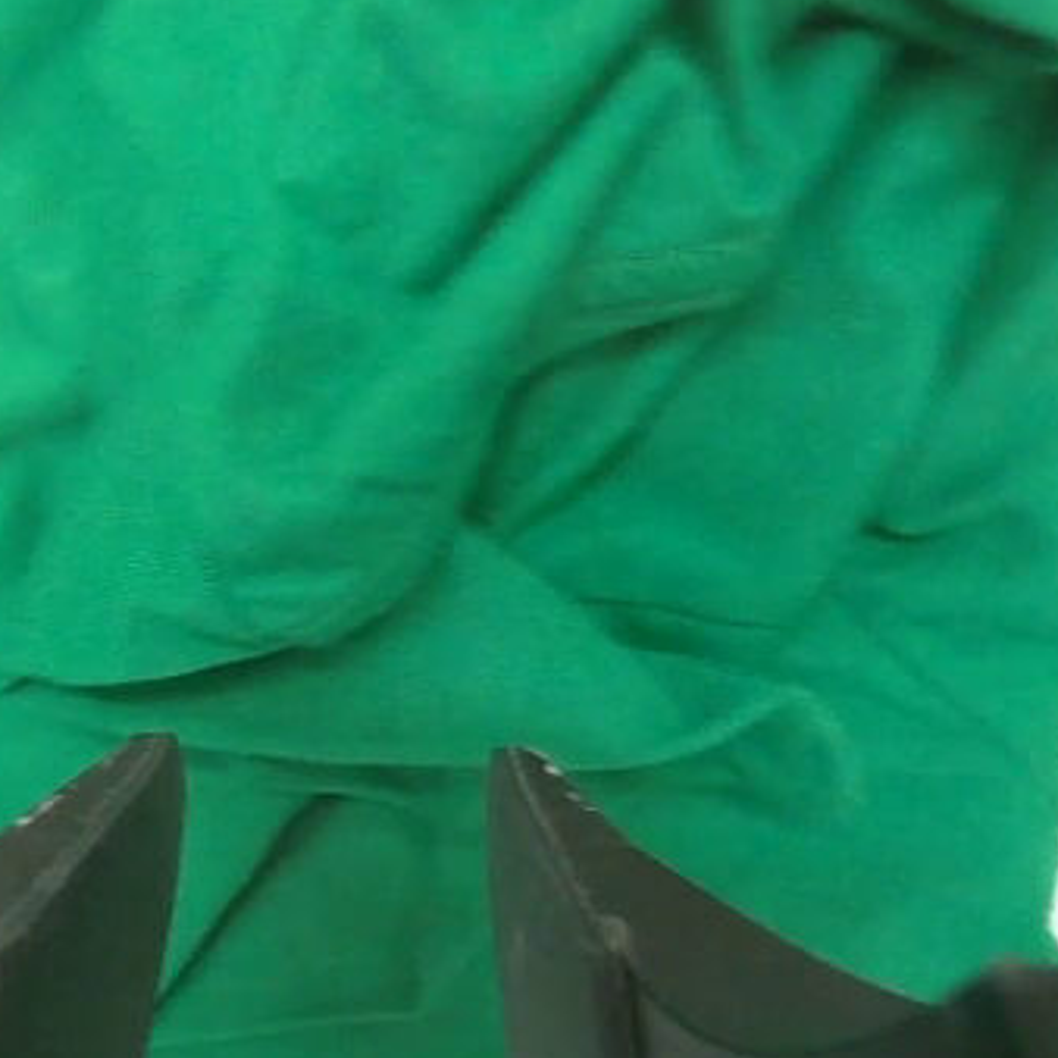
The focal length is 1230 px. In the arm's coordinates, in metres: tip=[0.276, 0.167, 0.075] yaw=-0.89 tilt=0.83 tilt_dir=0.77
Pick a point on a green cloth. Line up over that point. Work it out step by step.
Green cloth: pixel (349, 330)
Going straight down, the gripper lands at: (363, 740)
Error right in the image ≈ 0.001 m
Error up in the image ≈ 0.057 m
Image right, in the arm's axes = (cos(yaw), sin(yaw)) = (cos(-0.89), sin(-0.89)) = (0.629, -0.777)
Image up, in the arm's axes = (-sin(yaw), cos(yaw)) = (0.777, 0.629)
Move = error right × image right + error up × image up = 0.001 × (0.629, -0.777) + 0.057 × (0.777, 0.629) = (0.045, 0.035) m
New position = tip + move = (0.276, 0.167) + (0.045, 0.035) = (0.321, 0.202) m
Length of the move = √(0.045² + 0.035²) = 0.057 m
Lined up already (within 0.02 m)? 0.057 ≥ 0.02, so no
